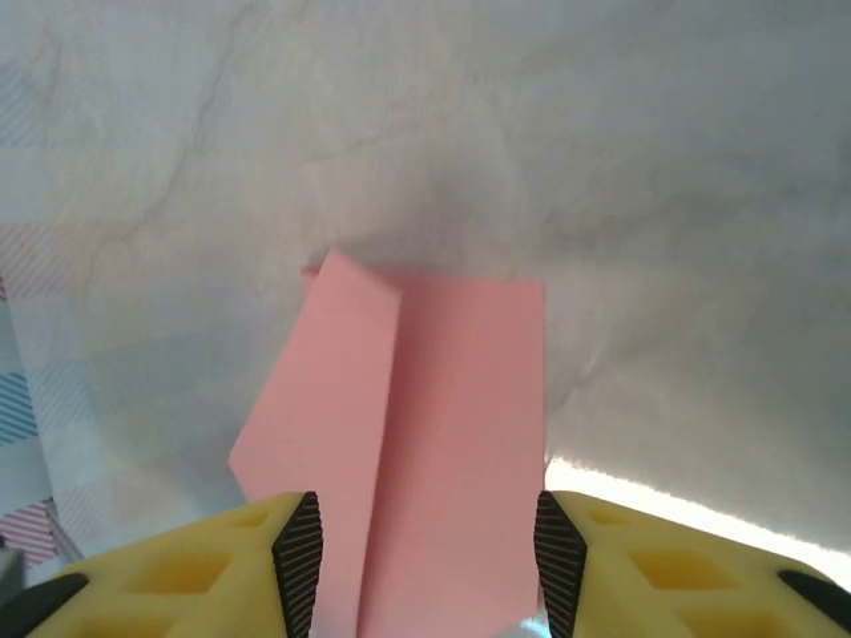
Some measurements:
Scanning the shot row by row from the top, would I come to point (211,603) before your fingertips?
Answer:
No.
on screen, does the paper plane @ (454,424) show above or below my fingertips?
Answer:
The paper plane @ (454,424) appears above the fingertips in the image.
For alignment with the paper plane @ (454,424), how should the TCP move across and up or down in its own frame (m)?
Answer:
Shift 0.009 m to the right and 0.025 m down.
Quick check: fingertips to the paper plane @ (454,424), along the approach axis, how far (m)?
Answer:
It's 0.059 m.
